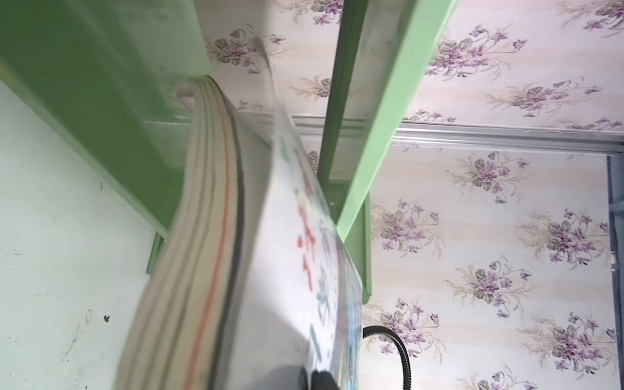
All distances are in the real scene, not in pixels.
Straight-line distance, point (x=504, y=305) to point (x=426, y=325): 17.5 cm.
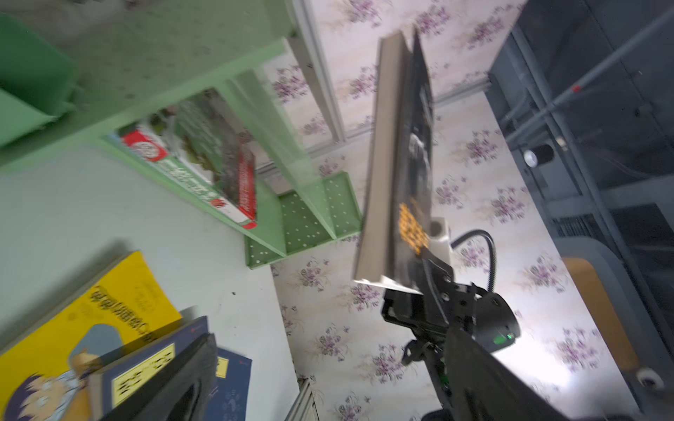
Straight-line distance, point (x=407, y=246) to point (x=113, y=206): 44.8 cm.
